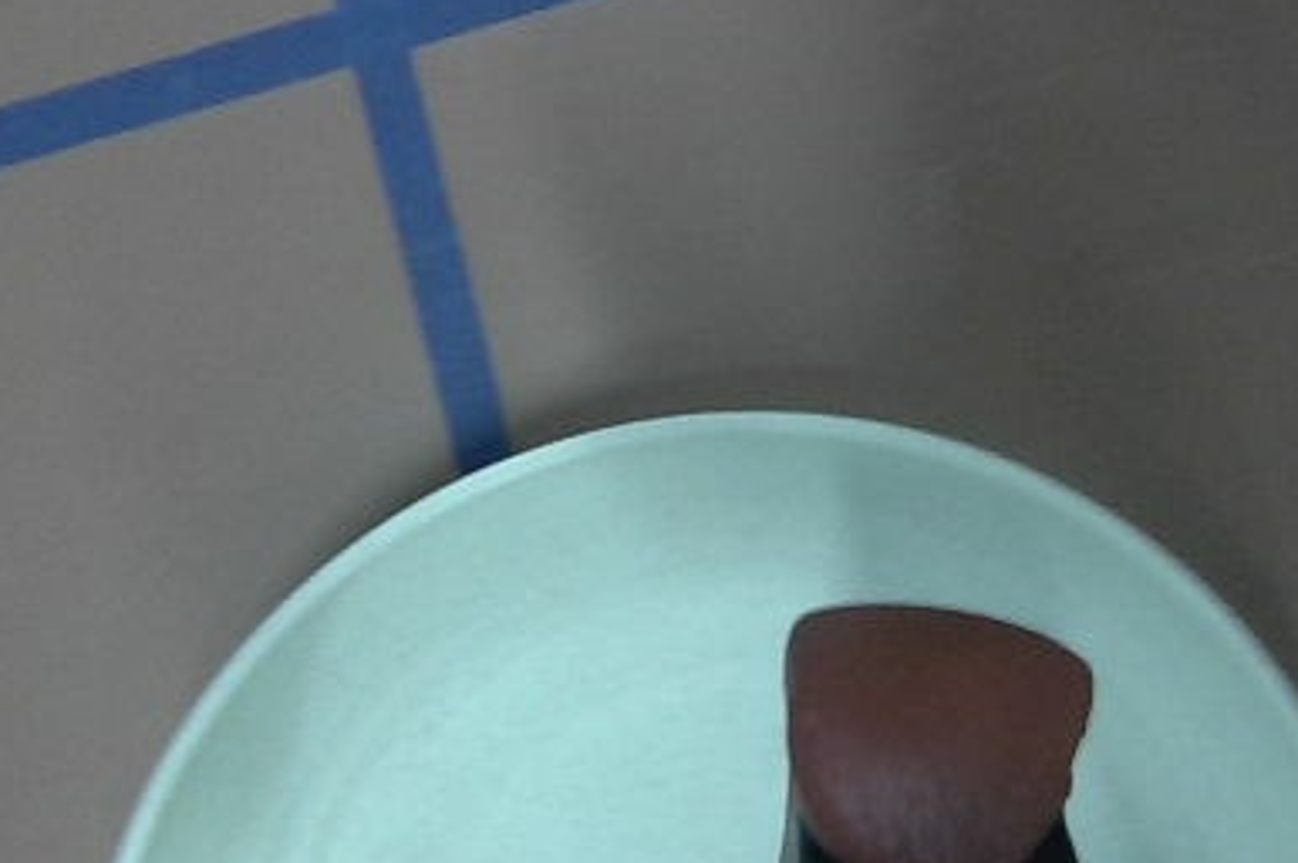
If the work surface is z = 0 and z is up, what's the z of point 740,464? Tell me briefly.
It's 2.0 centimeters up.
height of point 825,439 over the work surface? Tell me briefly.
Its height is 2.6 centimeters.
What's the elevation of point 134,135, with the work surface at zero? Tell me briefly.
It's 0.0 centimeters up.
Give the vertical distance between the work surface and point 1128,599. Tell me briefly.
It's 2.0 centimeters up.
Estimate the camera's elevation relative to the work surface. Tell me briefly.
It's 25.9 centimeters up.
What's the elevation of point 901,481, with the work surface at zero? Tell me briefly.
Its height is 2.0 centimeters.
